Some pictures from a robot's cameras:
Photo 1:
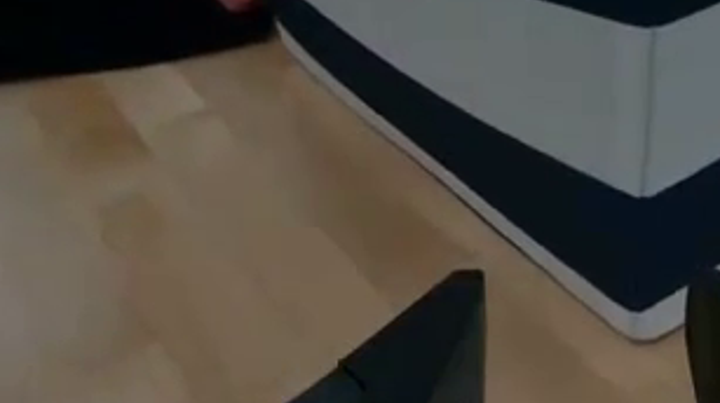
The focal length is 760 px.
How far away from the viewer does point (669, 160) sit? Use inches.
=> 9.3 inches
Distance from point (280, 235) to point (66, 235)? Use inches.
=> 4.2 inches
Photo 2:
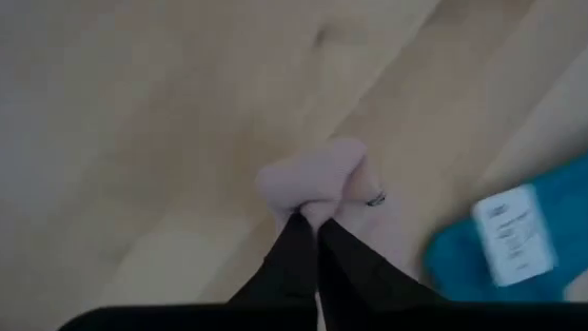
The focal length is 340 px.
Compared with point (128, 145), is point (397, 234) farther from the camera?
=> yes
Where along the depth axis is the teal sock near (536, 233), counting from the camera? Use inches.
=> 7.9 inches
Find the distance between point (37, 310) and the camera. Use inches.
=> 6.4 inches
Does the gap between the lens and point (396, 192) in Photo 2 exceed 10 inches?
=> no
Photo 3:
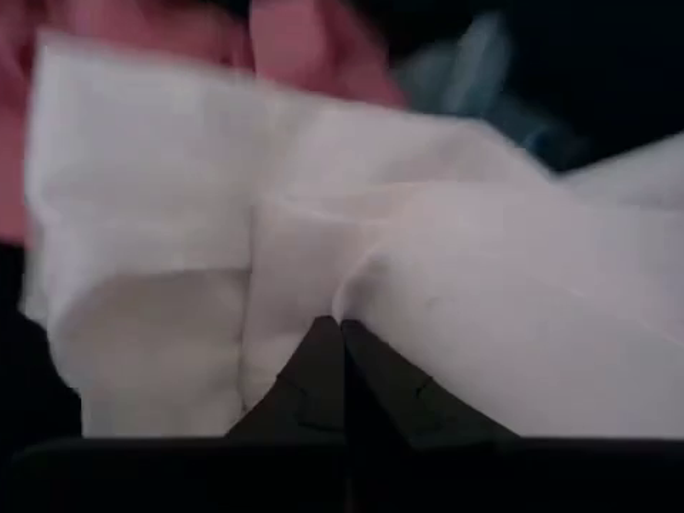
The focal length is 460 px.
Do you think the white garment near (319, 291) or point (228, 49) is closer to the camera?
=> the white garment near (319, 291)
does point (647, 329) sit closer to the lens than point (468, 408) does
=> no
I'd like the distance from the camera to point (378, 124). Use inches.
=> 5.7 inches
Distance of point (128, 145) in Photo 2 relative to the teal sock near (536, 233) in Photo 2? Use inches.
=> 9.1 inches
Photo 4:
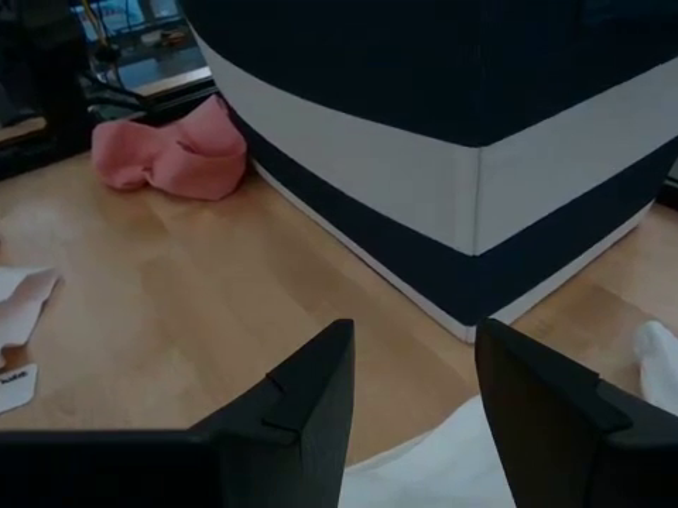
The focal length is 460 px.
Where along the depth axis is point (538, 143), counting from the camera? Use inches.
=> 8.4 inches
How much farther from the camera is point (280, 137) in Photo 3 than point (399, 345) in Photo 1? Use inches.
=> 2.3 inches
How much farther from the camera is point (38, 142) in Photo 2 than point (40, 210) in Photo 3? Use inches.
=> 1.7 inches
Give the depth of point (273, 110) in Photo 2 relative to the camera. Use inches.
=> 7.1 inches
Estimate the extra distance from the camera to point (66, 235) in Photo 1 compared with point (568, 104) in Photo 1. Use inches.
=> 6.7 inches
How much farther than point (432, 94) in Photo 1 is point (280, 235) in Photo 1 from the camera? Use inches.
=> 2.0 inches
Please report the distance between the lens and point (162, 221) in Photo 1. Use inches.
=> 16.3 inches
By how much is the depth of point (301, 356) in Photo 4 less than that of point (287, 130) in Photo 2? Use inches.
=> 3.9 inches
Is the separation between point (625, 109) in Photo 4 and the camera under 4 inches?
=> no
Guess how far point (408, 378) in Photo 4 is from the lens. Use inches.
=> 11.1 inches
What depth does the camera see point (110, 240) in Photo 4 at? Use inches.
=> 17.5 inches
